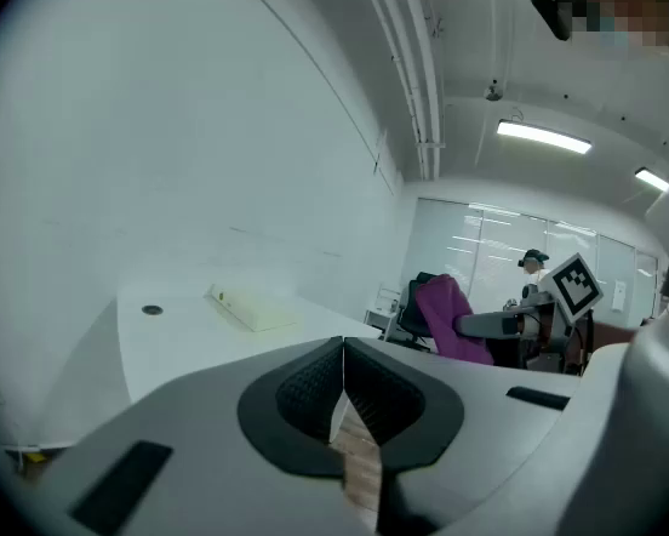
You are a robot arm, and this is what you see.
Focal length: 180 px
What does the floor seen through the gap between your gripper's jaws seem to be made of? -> It seems to be made of wood or wood-look planks.
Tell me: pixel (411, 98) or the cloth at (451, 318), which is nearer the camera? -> the cloth at (451, 318)
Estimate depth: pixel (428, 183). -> roughly 2.82 meters
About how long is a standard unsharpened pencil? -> About 19 centimetres
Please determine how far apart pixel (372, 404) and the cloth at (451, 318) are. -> roughly 0.18 meters
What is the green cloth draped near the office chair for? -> The cloth near the office chair is purple, not green, and it isn't clear what it is for.
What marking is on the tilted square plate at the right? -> It has a black-and-white blocky square marker, like a fiducial tag.
